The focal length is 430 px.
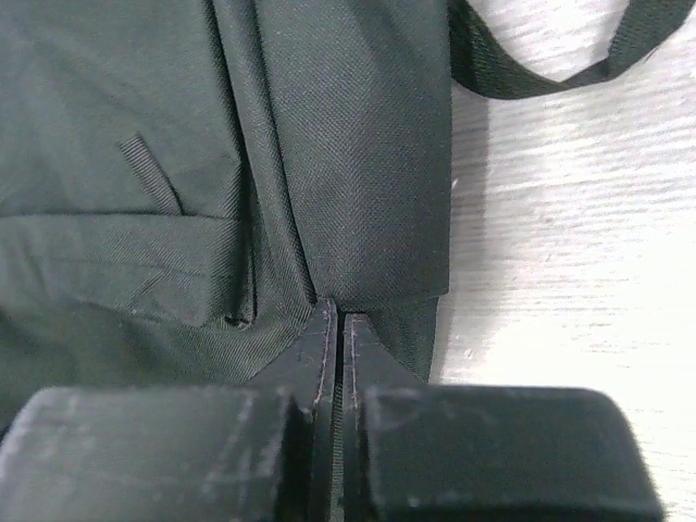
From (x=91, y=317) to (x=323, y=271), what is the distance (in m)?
0.166

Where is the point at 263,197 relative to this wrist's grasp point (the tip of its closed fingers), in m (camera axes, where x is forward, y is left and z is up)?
(0.001, 0.028, 0.040)

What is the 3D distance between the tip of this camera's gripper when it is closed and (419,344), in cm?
3.9

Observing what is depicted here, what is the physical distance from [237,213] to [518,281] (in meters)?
0.124

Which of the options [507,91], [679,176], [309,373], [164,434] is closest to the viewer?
[164,434]

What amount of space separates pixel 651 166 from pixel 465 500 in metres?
0.177

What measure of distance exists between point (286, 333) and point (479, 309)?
9.0cm

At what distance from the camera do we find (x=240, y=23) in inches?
5.75

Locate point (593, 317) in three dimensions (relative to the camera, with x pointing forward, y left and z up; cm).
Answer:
(17.7, -10.2, -2.4)

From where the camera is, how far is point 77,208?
20.8cm

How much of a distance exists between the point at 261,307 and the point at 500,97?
0.135 m

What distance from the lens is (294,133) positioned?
0.141 m

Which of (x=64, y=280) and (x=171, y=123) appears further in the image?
(x=64, y=280)

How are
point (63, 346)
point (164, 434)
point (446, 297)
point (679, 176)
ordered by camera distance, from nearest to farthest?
point (164, 434)
point (679, 176)
point (446, 297)
point (63, 346)

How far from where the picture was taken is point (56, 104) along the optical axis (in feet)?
0.669

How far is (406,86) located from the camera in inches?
5.41

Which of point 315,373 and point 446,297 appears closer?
point 315,373

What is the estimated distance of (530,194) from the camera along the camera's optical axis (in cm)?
18.1

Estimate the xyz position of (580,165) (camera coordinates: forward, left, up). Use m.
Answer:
(0.171, -0.093, 0.038)

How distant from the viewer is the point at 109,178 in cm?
19.5

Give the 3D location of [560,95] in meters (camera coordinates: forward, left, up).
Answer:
(0.171, -0.085, 0.067)

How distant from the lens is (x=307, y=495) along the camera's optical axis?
0.200 feet

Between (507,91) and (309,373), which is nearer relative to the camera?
(309,373)

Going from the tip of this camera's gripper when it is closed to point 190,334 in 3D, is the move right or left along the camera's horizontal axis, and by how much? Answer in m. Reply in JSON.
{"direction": "left", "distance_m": 0.073}

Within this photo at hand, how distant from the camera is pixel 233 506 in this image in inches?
1.15

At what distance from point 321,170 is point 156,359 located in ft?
0.499

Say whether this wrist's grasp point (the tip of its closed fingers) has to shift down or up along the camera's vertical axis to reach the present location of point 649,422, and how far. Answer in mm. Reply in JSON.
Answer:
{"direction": "down", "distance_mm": 48}
